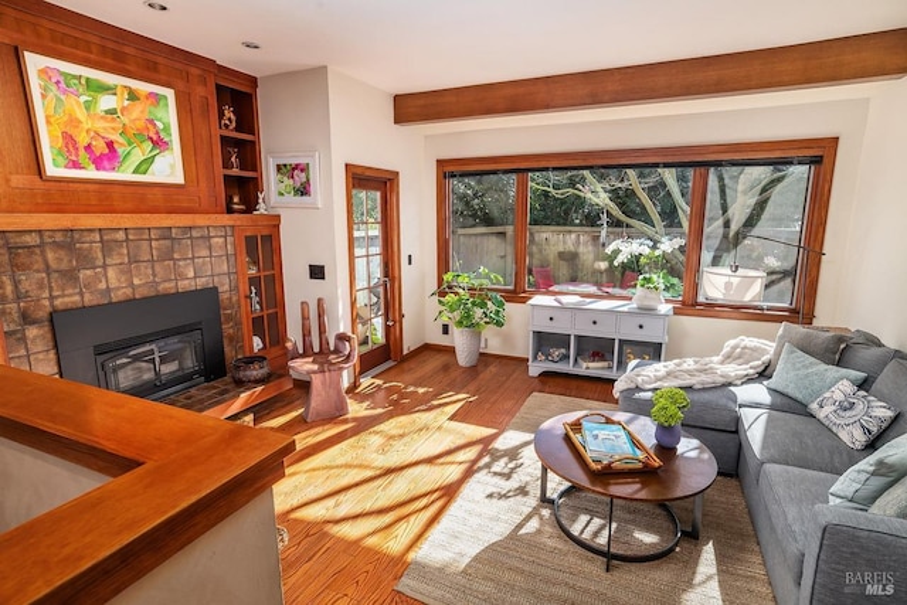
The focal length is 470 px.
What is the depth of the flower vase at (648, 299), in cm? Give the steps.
Edge pixels: (632, 299), (664, 299)
Actual size ≈ 28.9 cm
Apparent size = 664 − 632 = 32 px
Distance from the camera = focal length × actual size ÷ apparent size = 470 × 28.9 ÷ 32 = 424.5 cm
